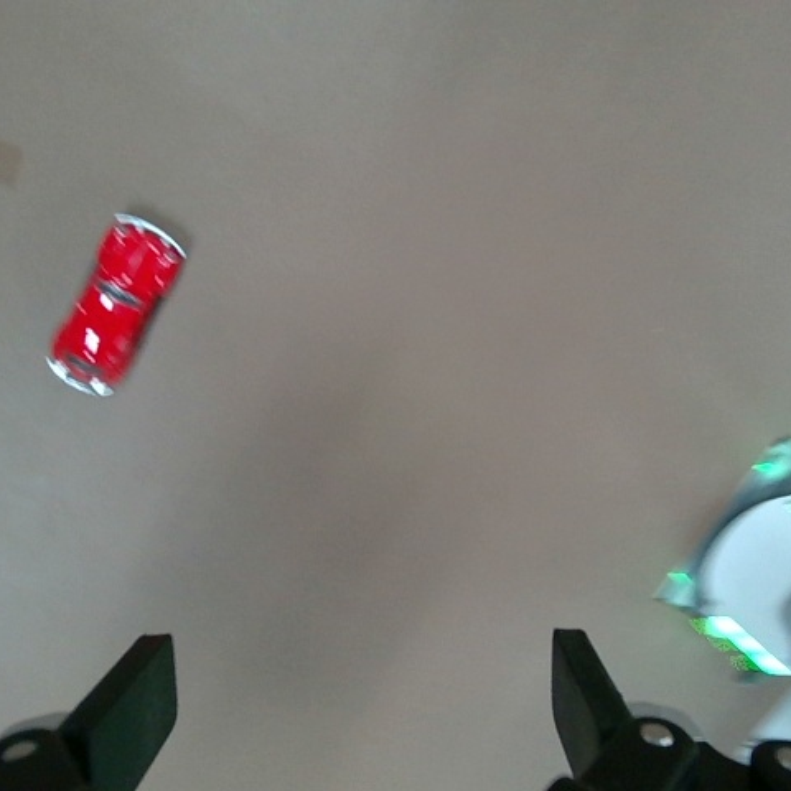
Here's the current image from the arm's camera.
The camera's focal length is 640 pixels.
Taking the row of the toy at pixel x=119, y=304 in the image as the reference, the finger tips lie below it.
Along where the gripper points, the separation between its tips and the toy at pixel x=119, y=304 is 9in.
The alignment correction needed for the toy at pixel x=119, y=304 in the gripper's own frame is 7in left and 4in up.
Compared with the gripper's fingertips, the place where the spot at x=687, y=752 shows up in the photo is lower.
